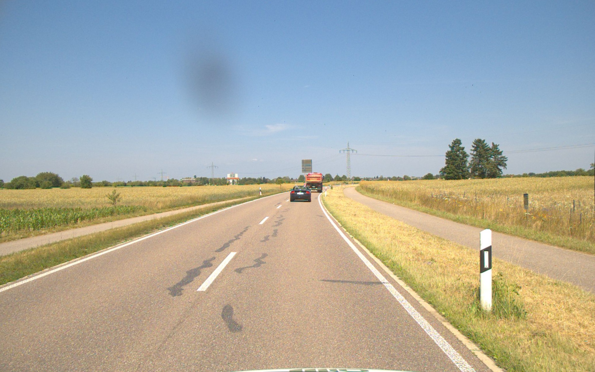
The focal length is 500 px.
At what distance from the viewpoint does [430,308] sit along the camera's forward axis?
20.8 feet

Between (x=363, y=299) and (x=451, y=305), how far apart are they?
3.75ft

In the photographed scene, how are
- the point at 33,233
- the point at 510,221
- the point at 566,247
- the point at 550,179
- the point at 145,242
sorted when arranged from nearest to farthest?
the point at 145,242 < the point at 566,247 < the point at 33,233 < the point at 510,221 < the point at 550,179

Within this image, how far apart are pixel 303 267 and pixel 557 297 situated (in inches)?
166

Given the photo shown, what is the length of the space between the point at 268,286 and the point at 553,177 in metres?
60.0

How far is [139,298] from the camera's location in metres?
6.73

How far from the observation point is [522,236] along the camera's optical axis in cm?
1719

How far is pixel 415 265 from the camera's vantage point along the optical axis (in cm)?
899

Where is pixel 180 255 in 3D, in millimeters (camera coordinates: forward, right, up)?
(10689, -2601, -1470)

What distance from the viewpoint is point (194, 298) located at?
6730mm

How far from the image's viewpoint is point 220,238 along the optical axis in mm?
14056

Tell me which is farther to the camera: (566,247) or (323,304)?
(566,247)

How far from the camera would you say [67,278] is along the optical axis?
26.3ft

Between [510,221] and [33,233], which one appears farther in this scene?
[510,221]

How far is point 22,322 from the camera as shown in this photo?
5514 millimetres

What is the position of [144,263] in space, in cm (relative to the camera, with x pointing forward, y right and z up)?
(960, -303, -146)

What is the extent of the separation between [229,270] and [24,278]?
3.35m

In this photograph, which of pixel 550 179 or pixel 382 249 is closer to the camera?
pixel 382 249

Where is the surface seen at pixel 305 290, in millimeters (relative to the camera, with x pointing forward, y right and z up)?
(7329, 38, -1495)

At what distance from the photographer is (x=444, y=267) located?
908cm

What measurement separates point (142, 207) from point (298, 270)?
31408 millimetres

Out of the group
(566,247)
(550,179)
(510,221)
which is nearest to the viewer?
(566,247)

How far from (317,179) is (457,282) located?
70737 mm
